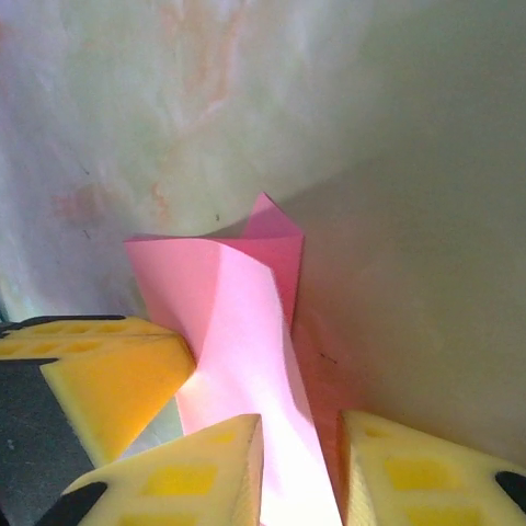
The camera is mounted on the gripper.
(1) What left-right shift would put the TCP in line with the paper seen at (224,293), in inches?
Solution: 0.8 in left.
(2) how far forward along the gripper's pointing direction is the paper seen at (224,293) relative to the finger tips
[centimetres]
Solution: 3.2 cm.
